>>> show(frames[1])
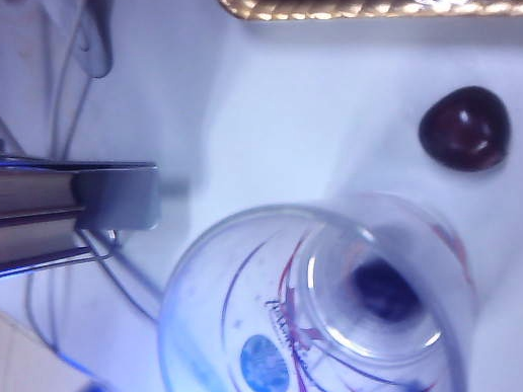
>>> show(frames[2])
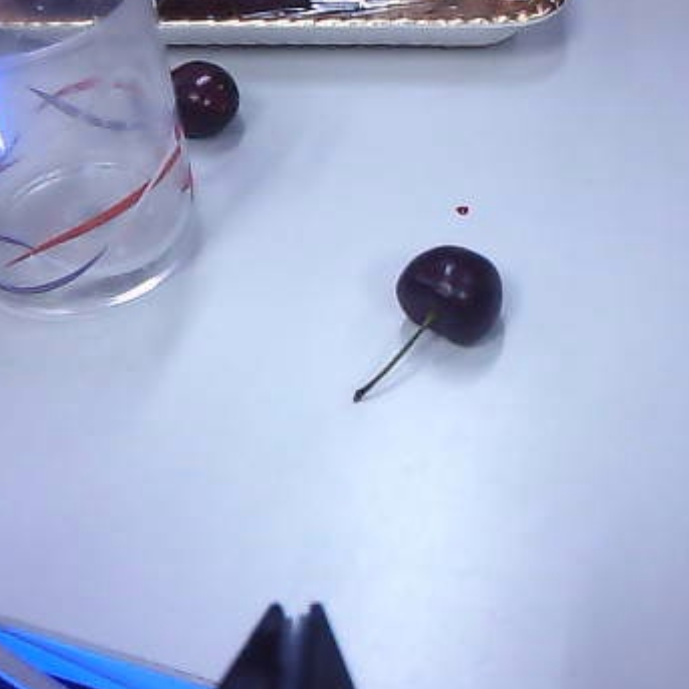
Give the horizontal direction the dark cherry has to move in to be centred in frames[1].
Left.
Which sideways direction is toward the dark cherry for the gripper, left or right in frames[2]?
Left.
